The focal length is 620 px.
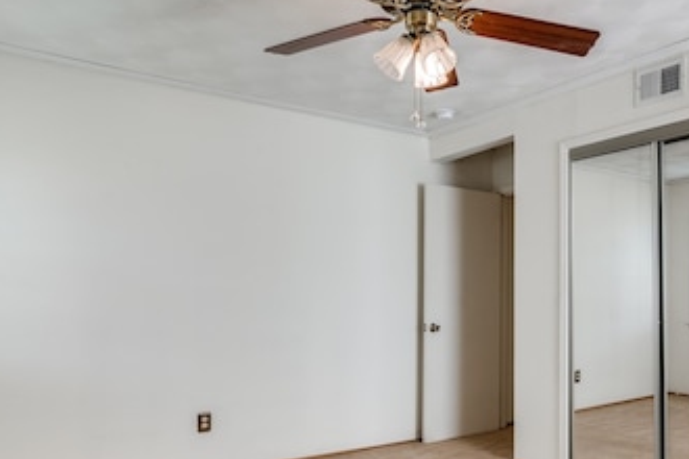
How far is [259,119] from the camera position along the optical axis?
4.43m

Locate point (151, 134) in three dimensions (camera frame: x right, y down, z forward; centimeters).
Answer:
(-112, -54, 410)

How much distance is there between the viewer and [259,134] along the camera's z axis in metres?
4.43

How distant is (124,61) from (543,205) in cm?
259

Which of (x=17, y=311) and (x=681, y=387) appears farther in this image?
(x=17, y=311)

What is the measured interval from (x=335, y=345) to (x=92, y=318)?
1563mm

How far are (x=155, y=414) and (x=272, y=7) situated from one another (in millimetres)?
2453

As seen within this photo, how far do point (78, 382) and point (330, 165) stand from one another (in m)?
2.13

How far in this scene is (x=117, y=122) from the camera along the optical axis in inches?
158

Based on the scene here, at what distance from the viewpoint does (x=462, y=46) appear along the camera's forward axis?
3312 mm

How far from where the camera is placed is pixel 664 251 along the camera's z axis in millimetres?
3181

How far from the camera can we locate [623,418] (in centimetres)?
336

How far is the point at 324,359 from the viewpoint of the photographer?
177 inches

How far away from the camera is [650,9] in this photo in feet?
9.03

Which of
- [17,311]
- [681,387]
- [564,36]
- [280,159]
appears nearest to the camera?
[564,36]

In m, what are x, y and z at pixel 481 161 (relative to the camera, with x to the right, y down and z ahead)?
(1.22, -0.59, 5.42)

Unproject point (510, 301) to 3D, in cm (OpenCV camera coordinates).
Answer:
(145, 62, 519)

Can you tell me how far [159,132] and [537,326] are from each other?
266 cm

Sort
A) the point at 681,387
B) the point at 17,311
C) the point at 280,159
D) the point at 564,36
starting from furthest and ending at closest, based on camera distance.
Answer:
1. the point at 280,159
2. the point at 17,311
3. the point at 681,387
4. the point at 564,36

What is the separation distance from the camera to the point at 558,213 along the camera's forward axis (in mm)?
3834

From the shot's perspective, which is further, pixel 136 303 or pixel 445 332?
pixel 445 332

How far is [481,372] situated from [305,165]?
217cm

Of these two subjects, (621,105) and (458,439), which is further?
(458,439)
